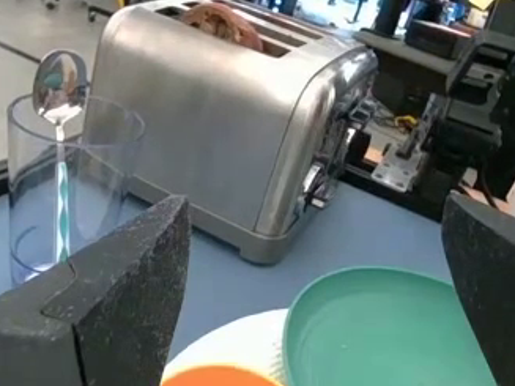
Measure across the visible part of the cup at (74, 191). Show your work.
Actual span ≈ 7.2 cm
Edges: (10, 191), (125, 191)
Span in pixels = 125 - 10 = 115 px
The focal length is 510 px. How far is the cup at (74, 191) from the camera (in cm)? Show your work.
Distance from the camera = focal length * actual span / span in pixels = 510 * 7.2 / 115 = 31.9 cm
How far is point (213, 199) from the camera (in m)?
0.485
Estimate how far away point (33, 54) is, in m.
3.170
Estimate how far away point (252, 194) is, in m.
0.469
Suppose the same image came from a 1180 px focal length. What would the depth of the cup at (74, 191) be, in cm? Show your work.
Distance from the camera = focal length * actual span / span in pixels = 1180 * 7.2 / 115 = 73.9 cm
